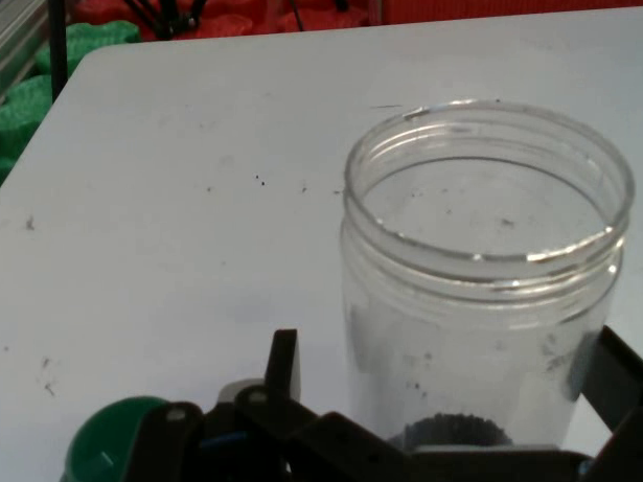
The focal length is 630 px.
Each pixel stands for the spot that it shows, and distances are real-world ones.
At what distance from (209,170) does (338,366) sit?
8.39 inches

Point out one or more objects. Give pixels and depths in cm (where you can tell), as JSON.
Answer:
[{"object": "jar", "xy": [480, 270]}, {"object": "cap", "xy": [115, 442], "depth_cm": 18.4}]

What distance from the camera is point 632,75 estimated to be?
542mm

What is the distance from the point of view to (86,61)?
648 mm

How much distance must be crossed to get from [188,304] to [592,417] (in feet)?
0.727

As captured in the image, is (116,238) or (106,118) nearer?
(116,238)

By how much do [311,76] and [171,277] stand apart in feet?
0.901

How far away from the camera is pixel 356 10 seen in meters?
0.838

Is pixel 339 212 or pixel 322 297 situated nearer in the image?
pixel 322 297

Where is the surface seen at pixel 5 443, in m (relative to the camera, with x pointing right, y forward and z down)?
(-0.153, 0.309, 0.098)

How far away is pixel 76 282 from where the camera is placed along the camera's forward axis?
15.51 inches

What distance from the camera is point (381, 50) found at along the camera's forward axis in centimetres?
61.8

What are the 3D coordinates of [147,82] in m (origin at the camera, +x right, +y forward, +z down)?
(-0.164, 0.601, -0.151)

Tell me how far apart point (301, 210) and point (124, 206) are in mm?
128

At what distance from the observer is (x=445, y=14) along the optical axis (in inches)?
28.24

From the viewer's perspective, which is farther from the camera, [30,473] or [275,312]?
[275,312]

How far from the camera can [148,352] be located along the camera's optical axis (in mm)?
346

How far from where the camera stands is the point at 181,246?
16.28 inches
